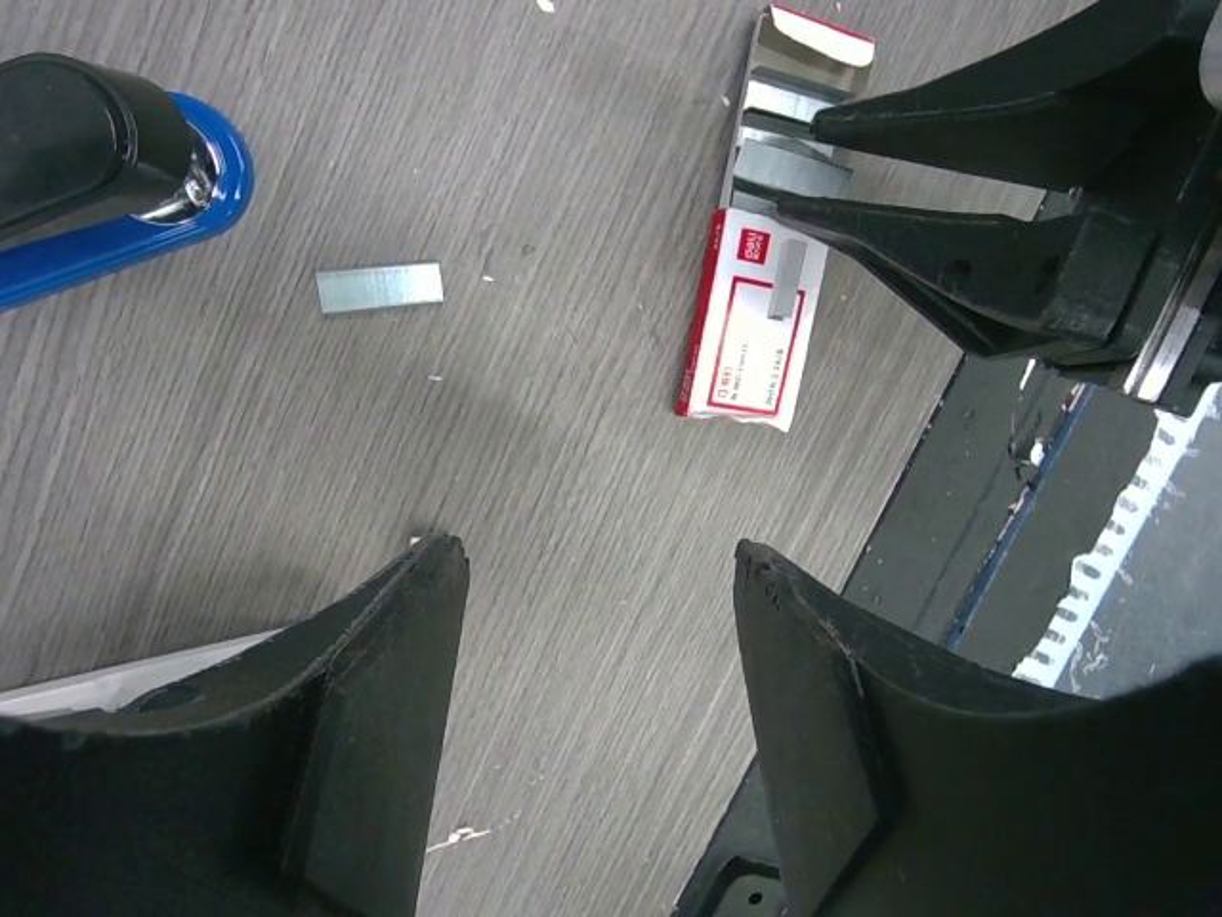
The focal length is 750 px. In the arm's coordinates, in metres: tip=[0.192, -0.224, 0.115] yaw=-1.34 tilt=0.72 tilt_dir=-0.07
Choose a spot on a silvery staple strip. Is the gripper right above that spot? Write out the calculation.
Silvery staple strip: pixel (401, 285)
Going straight down, the gripper lands at: (521, 458)
Gap right in the image ≈ -0.035 m
Gap up in the image ≈ 0.056 m
Image right, in the arm's axes = (cos(yaw), sin(yaw)) = (cos(-1.34), sin(-1.34)) = (0.229, -0.973)
Image up, in the arm's axes = (-sin(yaw), cos(yaw)) = (0.973, 0.229)
Move = gap right · image right + gap up · image up = -0.035 · (0.229, -0.973) + 0.056 · (0.973, 0.229) = (0.046, 0.047) m
Target = tip + move = (0.192, -0.224) + (0.046, 0.047) = (0.238, -0.177) m
Distance to move = √(0.046² + 0.047²) = 0.066 m
Lined up (within 0.02 m)? 0.066 ≥ 0.02, so no
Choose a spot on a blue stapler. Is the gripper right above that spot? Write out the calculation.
Blue stapler: pixel (121, 170)
Going straight down, the gripper lands at: (521, 458)
Gap right in the image ≈ -0.087 m
Gap up in the image ≈ 0.075 m
Image right, in the arm's axes = (cos(yaw), sin(yaw)) = (cos(-1.34), sin(-1.34)) = (0.229, -0.973)
Image up, in the arm's axes = (-sin(yaw), cos(yaw)) = (0.973, 0.229)
Move = gap right · image right + gap up · image up = -0.087 · (0.229, -0.973) + 0.075 · (0.973, 0.229) = (0.053, 0.102) m
Target = tip + move = (0.192, -0.224) + (0.053, 0.102) = (0.245, -0.122) m
Distance to move = √(0.053² + 0.102²) = 0.115 m
Lined up (within 0.02 m)? 0.115 ≥ 0.02, so no
